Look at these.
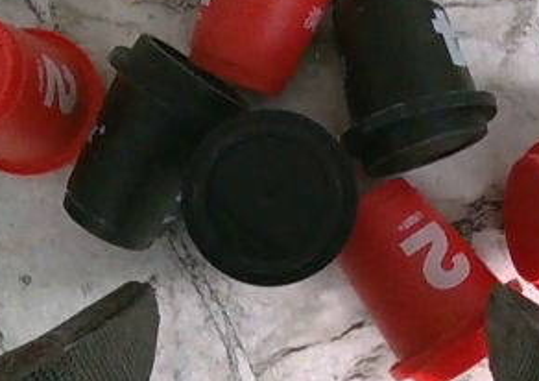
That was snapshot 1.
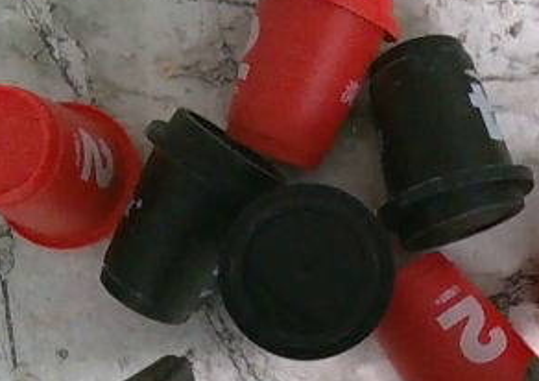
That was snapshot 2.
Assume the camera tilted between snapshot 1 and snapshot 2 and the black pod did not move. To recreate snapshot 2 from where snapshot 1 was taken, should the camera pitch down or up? up
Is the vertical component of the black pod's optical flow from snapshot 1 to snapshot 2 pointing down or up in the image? down
